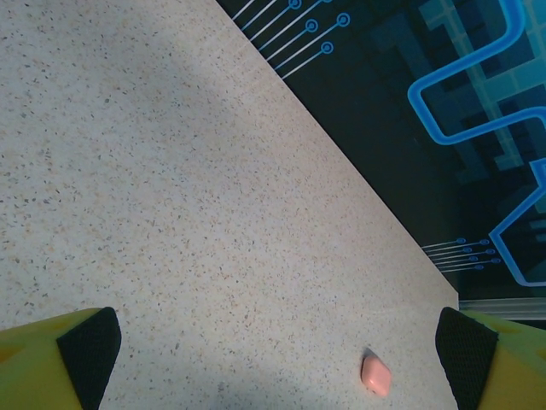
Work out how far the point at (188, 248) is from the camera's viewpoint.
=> 32.9 cm.
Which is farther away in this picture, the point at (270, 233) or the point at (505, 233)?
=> The point at (505, 233).
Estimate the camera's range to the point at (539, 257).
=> 67.6 cm.
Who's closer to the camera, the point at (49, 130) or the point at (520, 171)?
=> The point at (49, 130).
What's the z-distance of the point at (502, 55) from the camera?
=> 41.3 cm.
